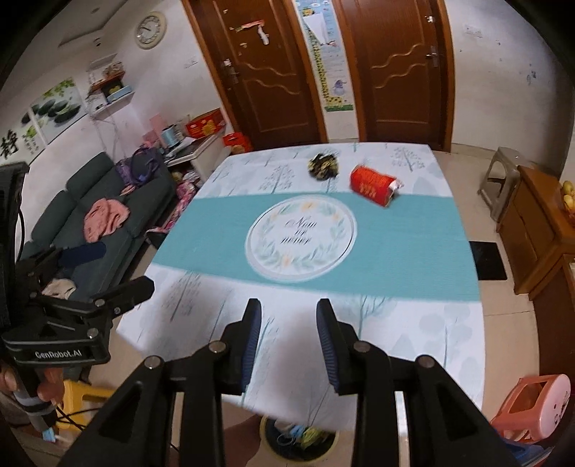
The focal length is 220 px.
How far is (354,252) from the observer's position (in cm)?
33.6

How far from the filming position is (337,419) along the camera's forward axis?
0.192 m

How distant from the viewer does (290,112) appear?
6.175 ft

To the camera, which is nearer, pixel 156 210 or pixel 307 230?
pixel 307 230

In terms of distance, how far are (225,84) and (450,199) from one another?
2174 mm

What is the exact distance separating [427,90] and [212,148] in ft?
6.883

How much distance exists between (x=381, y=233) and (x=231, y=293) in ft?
0.870

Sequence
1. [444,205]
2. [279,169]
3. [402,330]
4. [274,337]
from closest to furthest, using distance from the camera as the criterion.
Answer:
[402,330], [274,337], [444,205], [279,169]

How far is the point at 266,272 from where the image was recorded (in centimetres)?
35.6

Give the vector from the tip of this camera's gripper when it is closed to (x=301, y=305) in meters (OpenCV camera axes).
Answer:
(0.018, 0.046, 0.174)

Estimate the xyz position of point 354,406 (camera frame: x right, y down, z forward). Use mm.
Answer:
(77, 183, 197)

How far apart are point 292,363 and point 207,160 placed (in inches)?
77.57

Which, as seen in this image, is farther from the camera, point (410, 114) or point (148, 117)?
point (148, 117)

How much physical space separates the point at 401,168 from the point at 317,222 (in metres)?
0.257

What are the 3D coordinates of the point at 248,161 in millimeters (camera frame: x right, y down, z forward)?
(-125, -270, 646)

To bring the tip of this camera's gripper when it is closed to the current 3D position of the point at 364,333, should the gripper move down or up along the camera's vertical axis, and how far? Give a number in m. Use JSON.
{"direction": "down", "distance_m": 0.073}

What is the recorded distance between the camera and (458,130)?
52.72 inches

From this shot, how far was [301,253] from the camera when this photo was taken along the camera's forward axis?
1.188 feet

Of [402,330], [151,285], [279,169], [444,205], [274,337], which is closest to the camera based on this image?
[151,285]

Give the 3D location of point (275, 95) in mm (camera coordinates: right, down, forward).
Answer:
(-117, -1473, 1761)

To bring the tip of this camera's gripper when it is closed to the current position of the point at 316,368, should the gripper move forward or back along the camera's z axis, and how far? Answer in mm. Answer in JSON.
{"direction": "forward", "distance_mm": 111}

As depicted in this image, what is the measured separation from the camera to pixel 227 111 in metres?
1.811

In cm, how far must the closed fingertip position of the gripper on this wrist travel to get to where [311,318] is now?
17.1

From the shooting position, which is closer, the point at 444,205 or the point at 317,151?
the point at 444,205

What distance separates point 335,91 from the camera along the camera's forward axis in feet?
4.795

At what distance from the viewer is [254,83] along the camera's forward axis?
1.684 metres

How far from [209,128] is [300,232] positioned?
1919 millimetres
